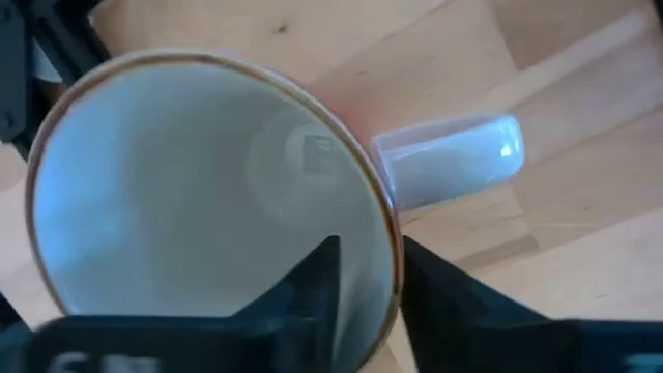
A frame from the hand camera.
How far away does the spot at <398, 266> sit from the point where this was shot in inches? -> Approximately 3.4 inches
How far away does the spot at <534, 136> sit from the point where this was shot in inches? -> Approximately 6.9 inches
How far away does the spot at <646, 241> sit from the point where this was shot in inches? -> Approximately 7.1 inches
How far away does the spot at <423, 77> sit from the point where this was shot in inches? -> Approximately 7.0 inches
